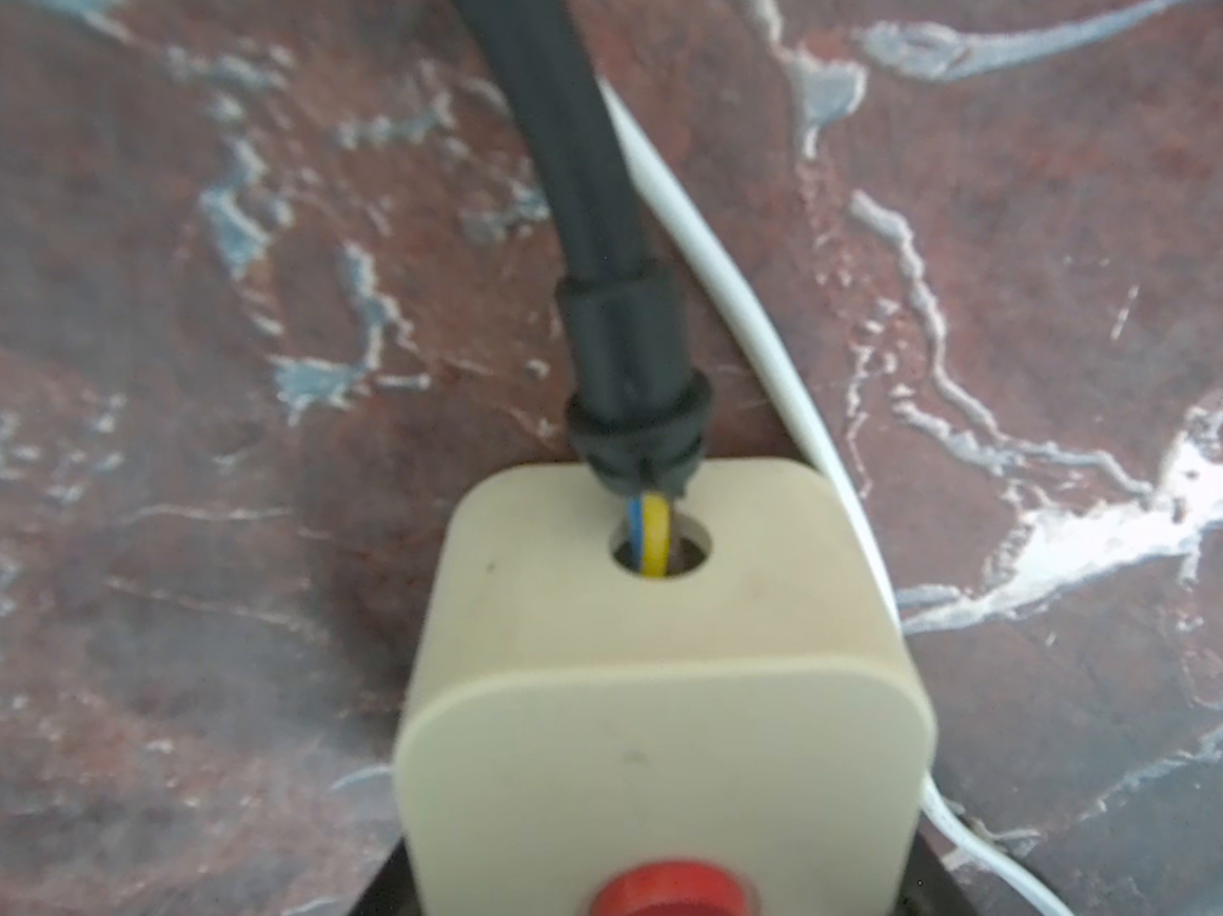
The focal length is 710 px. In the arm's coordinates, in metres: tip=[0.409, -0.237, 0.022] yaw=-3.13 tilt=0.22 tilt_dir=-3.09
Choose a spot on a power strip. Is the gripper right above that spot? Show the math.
Power strip: at (663, 762)
Going straight down, the gripper lands at: (655, 806)
Offset right in the image ≈ -0.004 m
Offset up in the image ≈ 0.034 m
Image right, in the arm's axes = (cos(yaw), sin(yaw)) = (cos(-3.13), sin(-3.13)) = (-1.000, -0.012)
Image up, in the arm's axes = (-sin(yaw), cos(yaw)) = (0.012, -1.000)
Move = offset right × image right + offset up × image up = -0.004 × (-1.000, -0.012) + 0.034 × (0.012, -1.000) = (0.004, -0.034) m
New position = tip + move = (0.409, -0.237) + (0.004, -0.034) = (0.413, -0.271) m
Length of the move = √(0.004² + (-0.034)²) = 0.034 m
Lined up (within 0.02 m)? 0.034 ≥ 0.02, so no
